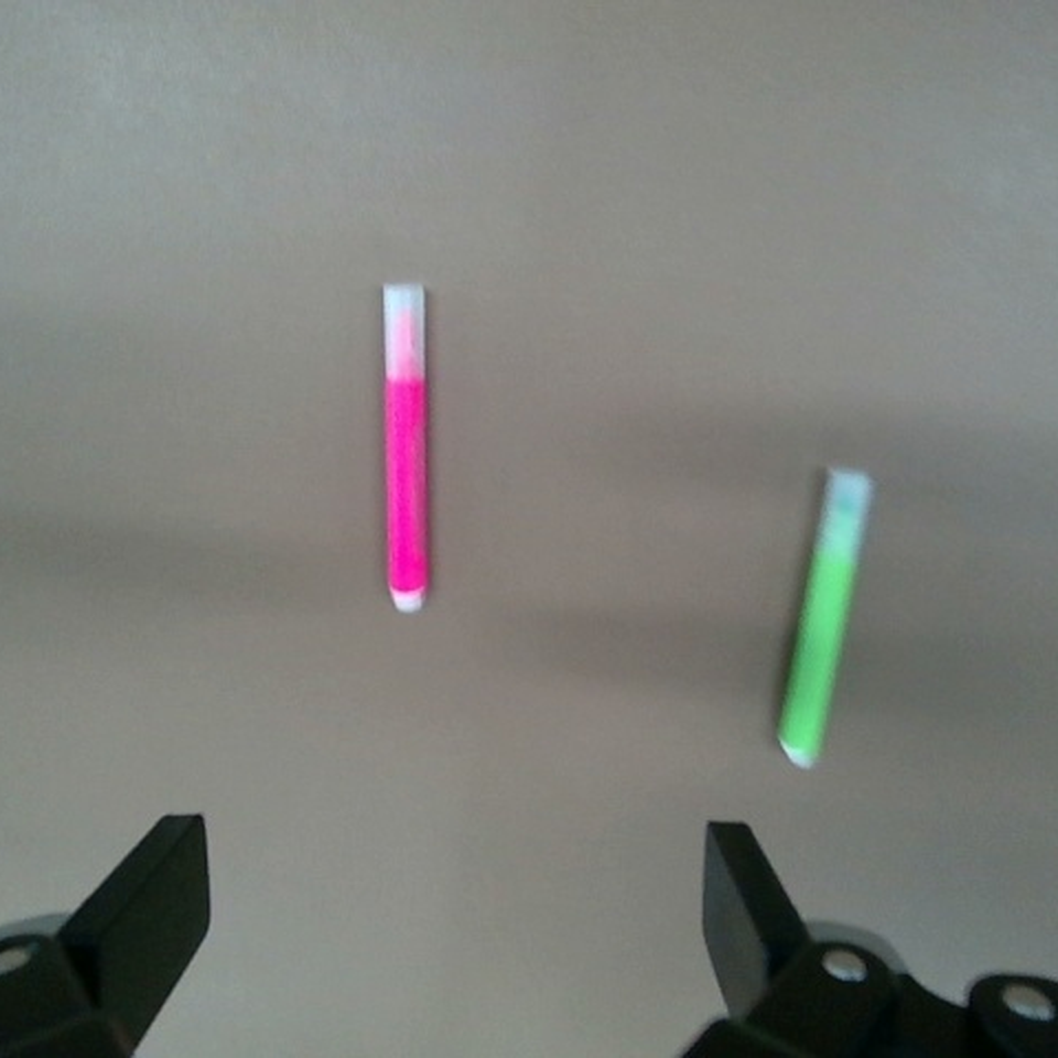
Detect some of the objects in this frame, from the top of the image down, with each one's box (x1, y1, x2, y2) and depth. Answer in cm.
1. pink marker: [384, 284, 428, 613], 33.3 cm
2. green marker: [778, 467, 873, 769], 35.3 cm

